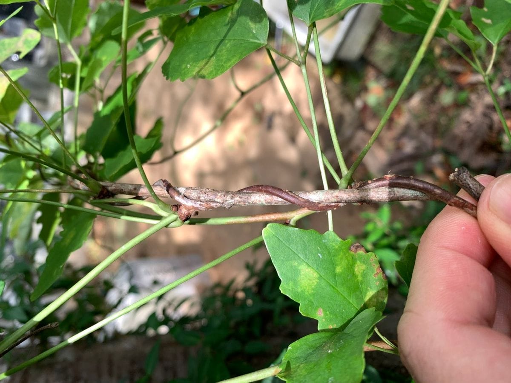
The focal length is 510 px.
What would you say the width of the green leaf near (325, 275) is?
~2.0 cm
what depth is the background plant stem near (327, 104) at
~13.4 cm
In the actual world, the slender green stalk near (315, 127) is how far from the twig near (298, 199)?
~2.2 cm
